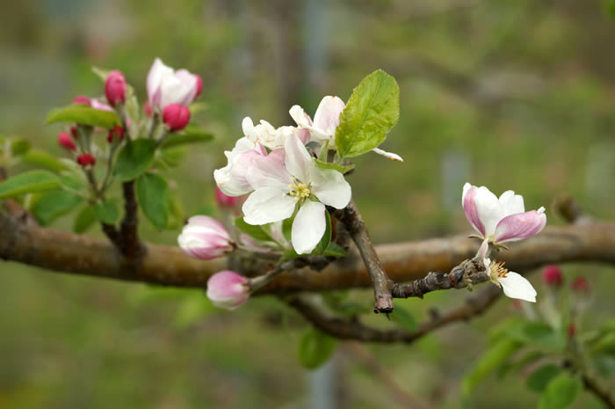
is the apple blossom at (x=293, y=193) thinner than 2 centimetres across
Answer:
No
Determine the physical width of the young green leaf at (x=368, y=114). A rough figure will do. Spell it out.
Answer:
Two centimetres
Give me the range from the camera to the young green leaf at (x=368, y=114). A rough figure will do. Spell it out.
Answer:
Thirty-four centimetres
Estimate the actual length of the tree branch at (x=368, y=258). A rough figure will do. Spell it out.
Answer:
Five centimetres
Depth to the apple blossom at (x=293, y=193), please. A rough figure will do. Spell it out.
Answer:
Thirty-four centimetres
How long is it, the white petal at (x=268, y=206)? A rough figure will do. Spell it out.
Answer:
Two centimetres
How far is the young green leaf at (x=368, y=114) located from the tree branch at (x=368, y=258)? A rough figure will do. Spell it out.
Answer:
Six centimetres
